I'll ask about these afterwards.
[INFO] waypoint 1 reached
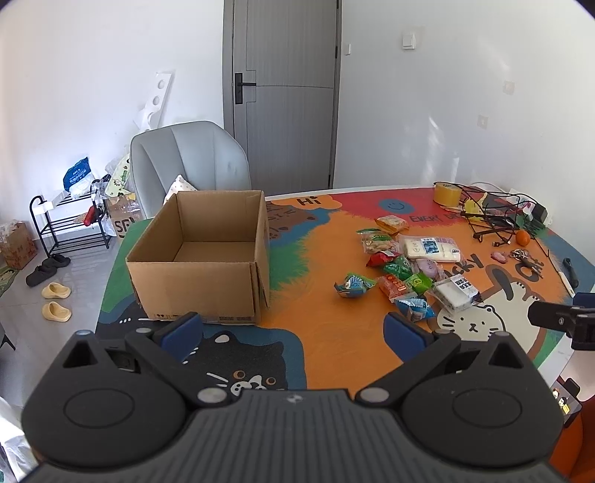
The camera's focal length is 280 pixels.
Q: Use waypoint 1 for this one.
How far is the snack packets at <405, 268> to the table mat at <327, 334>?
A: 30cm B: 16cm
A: B
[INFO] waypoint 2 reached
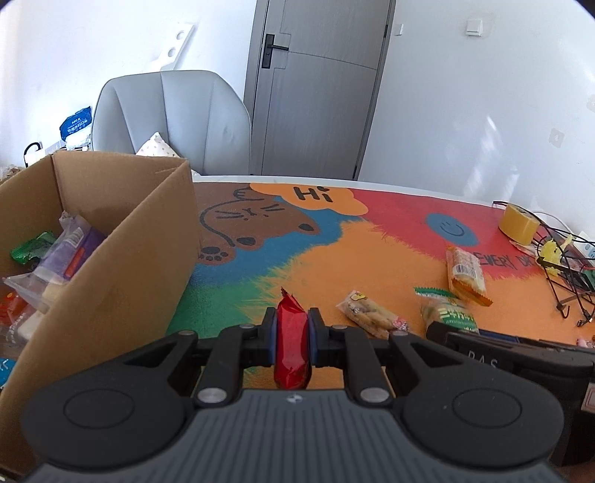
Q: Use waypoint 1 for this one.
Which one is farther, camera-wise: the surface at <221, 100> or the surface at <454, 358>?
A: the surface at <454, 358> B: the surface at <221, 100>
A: B
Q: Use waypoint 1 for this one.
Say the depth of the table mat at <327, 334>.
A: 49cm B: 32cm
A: B
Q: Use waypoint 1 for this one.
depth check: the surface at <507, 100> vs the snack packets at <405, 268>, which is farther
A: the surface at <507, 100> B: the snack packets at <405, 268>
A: A
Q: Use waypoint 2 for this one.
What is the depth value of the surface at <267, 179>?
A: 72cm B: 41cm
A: B
